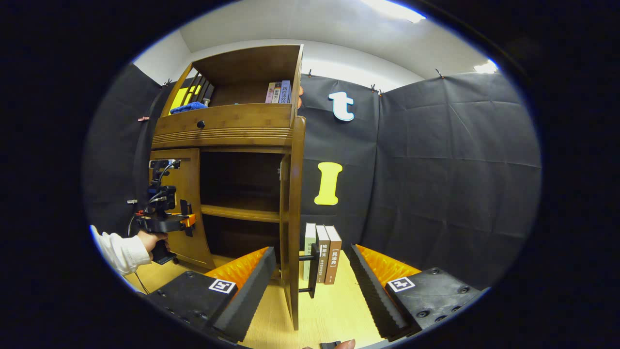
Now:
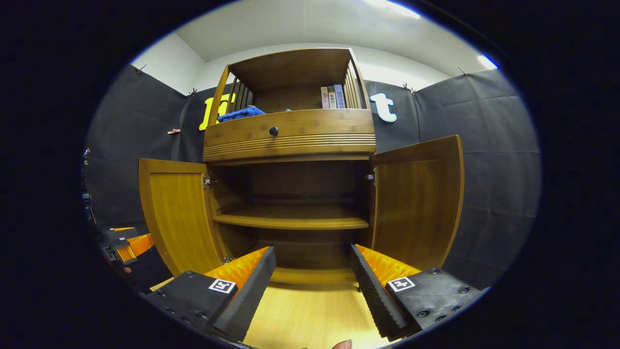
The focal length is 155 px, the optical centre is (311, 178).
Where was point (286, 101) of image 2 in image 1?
[241, 95]
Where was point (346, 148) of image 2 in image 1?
[257, 141]
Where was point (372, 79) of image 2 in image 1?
[340, 78]
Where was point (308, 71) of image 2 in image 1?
[263, 66]
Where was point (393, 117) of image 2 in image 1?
[350, 116]
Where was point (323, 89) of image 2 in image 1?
[271, 84]
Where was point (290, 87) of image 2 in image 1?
[248, 81]
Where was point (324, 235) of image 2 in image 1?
[260, 228]
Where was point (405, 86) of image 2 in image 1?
[372, 87]
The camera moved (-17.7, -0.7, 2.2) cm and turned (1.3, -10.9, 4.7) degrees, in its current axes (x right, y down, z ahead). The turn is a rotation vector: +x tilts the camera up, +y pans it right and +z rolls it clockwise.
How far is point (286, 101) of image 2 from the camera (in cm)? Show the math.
In image 1: (241, 95)
Lens distortion: too large to triangulate
Depth by eye ≈ 81.2 cm
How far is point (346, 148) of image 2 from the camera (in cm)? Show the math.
In image 1: (257, 141)
Lens distortion: too large to triangulate
Depth by eye ≈ 41.1 cm
